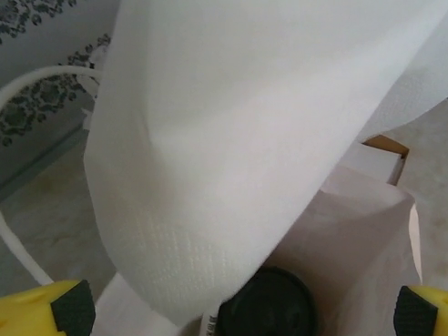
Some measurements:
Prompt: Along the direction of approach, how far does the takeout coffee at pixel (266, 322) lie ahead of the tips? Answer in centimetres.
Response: Depth-wise, along the approach, the takeout coffee at pixel (266, 322) lies in front of the fingers by 16.2 centimeters.

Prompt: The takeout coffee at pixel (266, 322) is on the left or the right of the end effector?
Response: To center on the takeout coffee at pixel (266, 322), the arm must translate right.

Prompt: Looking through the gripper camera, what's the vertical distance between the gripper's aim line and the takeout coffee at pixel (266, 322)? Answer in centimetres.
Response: Measured in the wrist cam image, the takeout coffee at pixel (266, 322)'s vertical distance from the end effector's aim line is 19.5 centimeters down.

